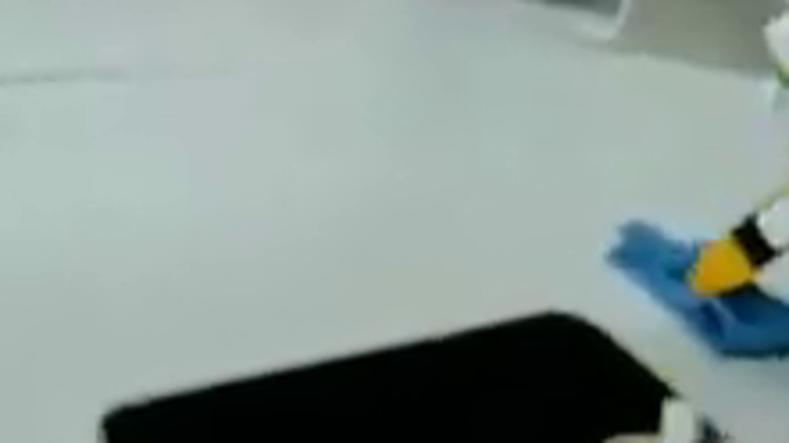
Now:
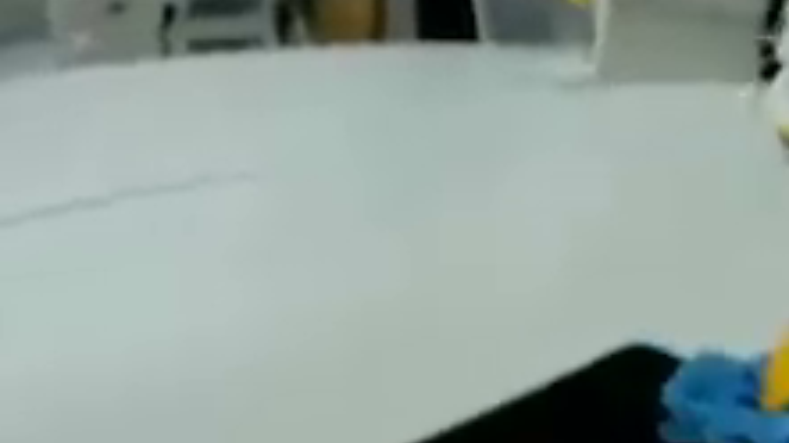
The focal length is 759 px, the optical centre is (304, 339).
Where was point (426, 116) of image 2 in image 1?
[415, 45]
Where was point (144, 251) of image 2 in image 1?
[38, 132]
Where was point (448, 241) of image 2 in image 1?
[380, 164]
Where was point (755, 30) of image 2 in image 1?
out of view
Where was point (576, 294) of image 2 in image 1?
[510, 243]
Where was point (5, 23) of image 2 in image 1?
out of view
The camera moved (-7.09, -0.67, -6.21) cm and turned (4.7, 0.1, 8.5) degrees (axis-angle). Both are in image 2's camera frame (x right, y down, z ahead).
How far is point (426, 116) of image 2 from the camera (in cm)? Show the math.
Same point in image 1: (415, 45)
Lens distortion: too large to triangulate
Estimated depth ≈ 89.1 cm
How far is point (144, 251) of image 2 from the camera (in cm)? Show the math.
Same point in image 1: (38, 132)
Lens distortion: too large to triangulate
Estimated depth ≈ 50.7 cm
